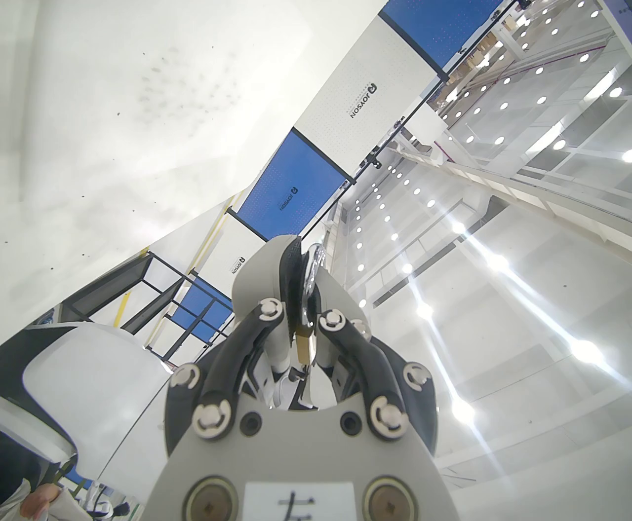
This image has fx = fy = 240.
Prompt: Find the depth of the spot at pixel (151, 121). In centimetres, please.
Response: 18.3 cm

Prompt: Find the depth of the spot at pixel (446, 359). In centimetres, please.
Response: 610.0 cm

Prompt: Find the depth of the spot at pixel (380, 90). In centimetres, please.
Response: 267.9 cm

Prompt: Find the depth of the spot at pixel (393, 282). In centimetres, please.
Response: 780.7 cm

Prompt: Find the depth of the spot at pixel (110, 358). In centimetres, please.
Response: 44.4 cm

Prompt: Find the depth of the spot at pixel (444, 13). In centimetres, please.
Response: 219.2 cm

